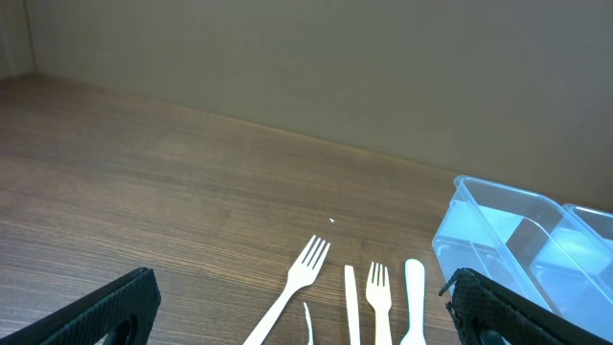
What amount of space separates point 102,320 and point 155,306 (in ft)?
0.085

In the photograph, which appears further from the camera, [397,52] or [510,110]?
[510,110]

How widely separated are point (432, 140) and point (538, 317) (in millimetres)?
594

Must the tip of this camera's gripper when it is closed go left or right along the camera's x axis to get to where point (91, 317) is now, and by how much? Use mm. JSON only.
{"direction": "left", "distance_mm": 46}

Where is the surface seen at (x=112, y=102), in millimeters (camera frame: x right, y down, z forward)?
(-346, -126, 549)

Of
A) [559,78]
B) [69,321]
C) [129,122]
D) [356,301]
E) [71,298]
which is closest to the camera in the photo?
[69,321]

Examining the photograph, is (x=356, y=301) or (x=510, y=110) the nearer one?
(x=356, y=301)

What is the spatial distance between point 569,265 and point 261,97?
51.7 centimetres

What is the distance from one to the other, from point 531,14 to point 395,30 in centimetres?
21.3

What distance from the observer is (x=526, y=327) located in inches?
2.54

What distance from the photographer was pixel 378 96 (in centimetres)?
57.7

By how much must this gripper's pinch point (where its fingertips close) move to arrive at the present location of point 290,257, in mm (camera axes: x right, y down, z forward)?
(-17, 57, 239)

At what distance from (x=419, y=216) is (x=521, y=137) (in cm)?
31.4

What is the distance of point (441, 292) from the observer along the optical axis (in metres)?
0.333

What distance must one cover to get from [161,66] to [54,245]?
1.311ft

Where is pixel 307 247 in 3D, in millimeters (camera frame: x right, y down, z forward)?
(1, 84, 349)

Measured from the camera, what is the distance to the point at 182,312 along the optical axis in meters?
0.252

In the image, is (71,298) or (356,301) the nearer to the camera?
(71,298)

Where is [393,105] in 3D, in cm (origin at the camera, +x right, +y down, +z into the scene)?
(16.2, -12.6, 58.5)

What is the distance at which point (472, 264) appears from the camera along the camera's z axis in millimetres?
315

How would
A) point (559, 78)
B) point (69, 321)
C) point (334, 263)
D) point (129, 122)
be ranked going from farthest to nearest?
point (559, 78), point (129, 122), point (334, 263), point (69, 321)

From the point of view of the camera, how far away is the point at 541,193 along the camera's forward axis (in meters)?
0.662

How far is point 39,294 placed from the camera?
0.778ft

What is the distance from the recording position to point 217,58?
22.05 inches

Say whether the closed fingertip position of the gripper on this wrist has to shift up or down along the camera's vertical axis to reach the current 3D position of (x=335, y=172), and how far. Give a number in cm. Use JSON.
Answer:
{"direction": "up", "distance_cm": 3.4}

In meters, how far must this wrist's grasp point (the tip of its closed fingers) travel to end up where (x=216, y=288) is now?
0.213

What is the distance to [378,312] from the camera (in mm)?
293
